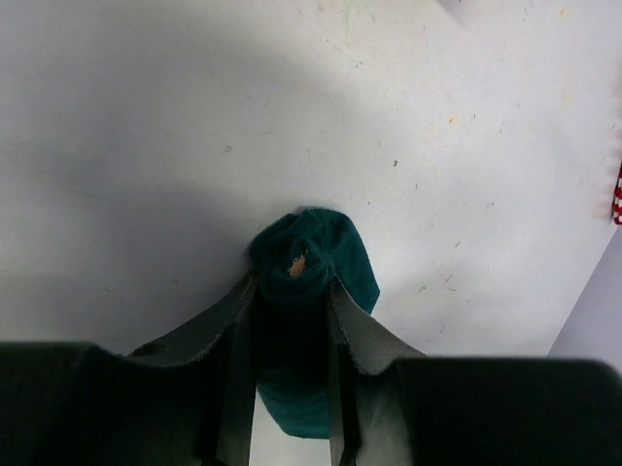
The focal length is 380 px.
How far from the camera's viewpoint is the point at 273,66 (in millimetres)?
122

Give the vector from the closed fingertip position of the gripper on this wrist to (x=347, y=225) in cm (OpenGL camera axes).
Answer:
(2.2, 2.2, -1.4)

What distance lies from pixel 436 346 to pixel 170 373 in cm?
29.3

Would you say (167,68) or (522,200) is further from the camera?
(522,200)

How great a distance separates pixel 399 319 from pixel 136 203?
18.5cm

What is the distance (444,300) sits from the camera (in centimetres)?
27.9

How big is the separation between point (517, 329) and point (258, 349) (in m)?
0.418

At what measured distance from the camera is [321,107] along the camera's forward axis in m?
0.140

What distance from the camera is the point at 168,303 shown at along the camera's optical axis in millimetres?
133

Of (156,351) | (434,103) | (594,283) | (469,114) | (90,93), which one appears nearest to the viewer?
(156,351)

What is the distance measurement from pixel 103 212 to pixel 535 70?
250 mm

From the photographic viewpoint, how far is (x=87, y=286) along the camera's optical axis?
113 millimetres

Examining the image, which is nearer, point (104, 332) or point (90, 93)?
point (90, 93)

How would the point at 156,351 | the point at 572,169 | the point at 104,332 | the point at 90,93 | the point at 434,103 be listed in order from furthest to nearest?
the point at 572,169 > the point at 434,103 > the point at 104,332 > the point at 90,93 > the point at 156,351

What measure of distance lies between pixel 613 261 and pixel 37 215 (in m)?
0.768

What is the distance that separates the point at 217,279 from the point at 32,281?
2.24 inches

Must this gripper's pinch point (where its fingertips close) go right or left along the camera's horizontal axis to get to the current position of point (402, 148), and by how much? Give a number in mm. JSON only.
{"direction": "right", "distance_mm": 50}

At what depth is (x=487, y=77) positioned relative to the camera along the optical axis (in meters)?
0.201

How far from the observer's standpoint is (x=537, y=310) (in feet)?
1.540

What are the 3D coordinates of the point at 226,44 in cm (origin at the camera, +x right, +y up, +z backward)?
(-2.4, 5.6, -11.0)

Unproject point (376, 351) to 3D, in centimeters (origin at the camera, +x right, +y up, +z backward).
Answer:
(1.3, -2.3, -7.5)

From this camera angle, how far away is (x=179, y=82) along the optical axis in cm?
10.6

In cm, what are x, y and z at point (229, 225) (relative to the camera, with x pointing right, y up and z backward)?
(-2.8, 0.3, -13.6)

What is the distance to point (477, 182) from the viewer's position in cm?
23.9

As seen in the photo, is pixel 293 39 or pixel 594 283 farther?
pixel 594 283

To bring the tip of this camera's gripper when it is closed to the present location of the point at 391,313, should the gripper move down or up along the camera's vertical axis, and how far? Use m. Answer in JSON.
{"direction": "down", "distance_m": 0.030}

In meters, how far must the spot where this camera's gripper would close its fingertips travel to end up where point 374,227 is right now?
0.060
